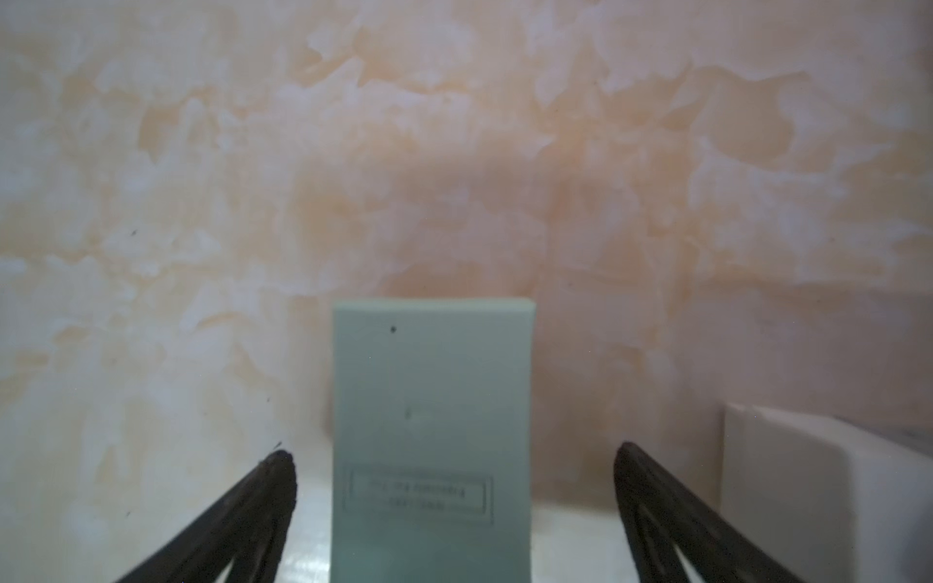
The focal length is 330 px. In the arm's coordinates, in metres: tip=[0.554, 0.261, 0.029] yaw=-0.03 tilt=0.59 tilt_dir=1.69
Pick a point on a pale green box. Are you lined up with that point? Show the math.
Pale green box: pixel (455, 543)
Going straight down, the gripper lands at: (456, 466)
Offset right in the image: about 0.002 m
Offset up in the image: about -0.008 m
Image right, in the arm's axes = (cos(yaw), sin(yaw)) = (cos(-0.03), sin(-0.03)) = (1.000, -0.030)
Image up, in the arm's axes = (-sin(yaw), cos(yaw)) = (0.030, 1.000)
Move = offset right * image right + offset up * image up = 0.002 * (1.000, -0.030) + (-0.008) * (0.030, 1.000) = (0.002, -0.008) m
Target = tip + move = (0.554, 0.261) + (0.002, -0.008) = (0.556, 0.253) m
Length of the move = sqrt(0.002^2 + (-0.008)^2) = 0.008 m
Lined up (within 0.02 m)? 0.008 < 0.02, so yes
